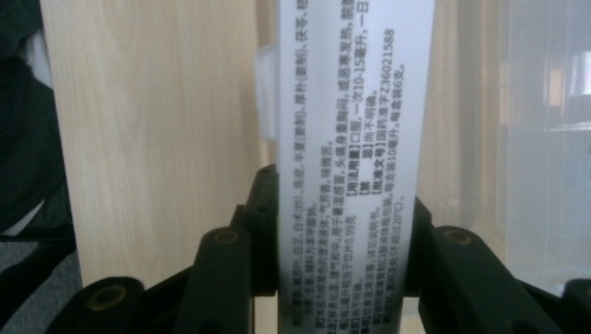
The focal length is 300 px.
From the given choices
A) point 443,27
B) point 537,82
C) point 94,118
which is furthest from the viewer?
point 537,82

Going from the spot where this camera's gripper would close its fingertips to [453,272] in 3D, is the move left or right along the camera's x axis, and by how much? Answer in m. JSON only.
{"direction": "right", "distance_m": 0.024}

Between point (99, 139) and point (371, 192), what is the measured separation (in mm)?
278

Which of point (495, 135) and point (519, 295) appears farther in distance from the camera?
point (495, 135)

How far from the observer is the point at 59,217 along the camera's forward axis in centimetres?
35.7

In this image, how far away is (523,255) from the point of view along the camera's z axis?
1.133 ft

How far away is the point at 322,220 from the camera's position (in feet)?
0.23

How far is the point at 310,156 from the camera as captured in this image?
65 mm

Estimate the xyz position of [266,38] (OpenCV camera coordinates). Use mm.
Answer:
(-25, -118, 275)

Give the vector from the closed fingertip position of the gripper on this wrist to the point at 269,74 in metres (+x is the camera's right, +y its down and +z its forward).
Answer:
(-0.027, -0.076, 0.107)

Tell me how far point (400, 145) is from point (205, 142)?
240 mm

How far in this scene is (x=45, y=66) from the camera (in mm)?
305

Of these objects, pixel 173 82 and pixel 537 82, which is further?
pixel 537 82

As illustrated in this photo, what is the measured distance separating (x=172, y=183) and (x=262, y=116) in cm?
11.7

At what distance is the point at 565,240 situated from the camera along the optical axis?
34.9 centimetres

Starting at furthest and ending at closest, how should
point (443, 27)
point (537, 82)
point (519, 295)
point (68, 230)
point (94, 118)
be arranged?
point (68, 230)
point (537, 82)
point (443, 27)
point (94, 118)
point (519, 295)

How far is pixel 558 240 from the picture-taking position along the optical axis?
0.35 m

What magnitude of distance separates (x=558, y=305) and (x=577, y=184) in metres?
0.38

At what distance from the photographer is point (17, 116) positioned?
312 millimetres

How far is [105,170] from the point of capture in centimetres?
27.3

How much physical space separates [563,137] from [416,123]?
1.236 ft

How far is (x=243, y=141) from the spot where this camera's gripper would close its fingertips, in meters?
0.18

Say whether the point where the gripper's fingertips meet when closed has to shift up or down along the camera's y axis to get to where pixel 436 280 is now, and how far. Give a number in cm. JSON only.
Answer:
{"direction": "down", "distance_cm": 1.7}

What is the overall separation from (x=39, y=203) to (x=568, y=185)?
0.60m

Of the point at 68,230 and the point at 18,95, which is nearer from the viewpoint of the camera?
the point at 18,95

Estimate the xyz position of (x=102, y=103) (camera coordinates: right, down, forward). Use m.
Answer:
(-0.169, -0.057, 0.265)

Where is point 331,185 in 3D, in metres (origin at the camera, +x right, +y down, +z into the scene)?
(0.008, 0.004, 0.066)
